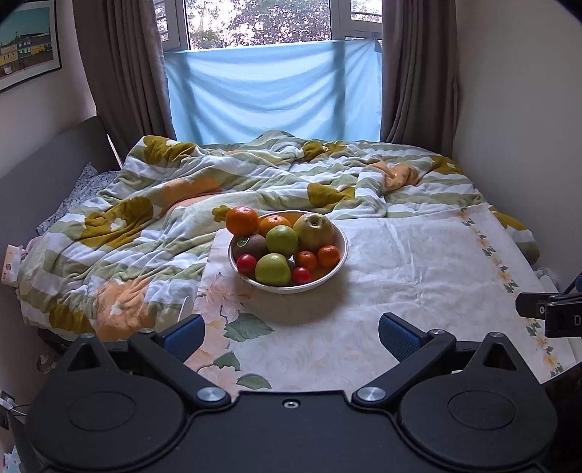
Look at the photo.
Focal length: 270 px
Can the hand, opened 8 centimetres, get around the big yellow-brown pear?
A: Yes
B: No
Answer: A: Yes
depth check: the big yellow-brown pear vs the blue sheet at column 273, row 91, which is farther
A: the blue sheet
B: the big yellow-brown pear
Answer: A: the blue sheet
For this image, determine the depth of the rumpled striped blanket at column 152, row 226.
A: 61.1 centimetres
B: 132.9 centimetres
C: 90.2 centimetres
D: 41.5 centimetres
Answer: C: 90.2 centimetres
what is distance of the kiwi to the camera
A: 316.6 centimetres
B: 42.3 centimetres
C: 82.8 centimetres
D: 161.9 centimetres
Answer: B: 42.3 centimetres
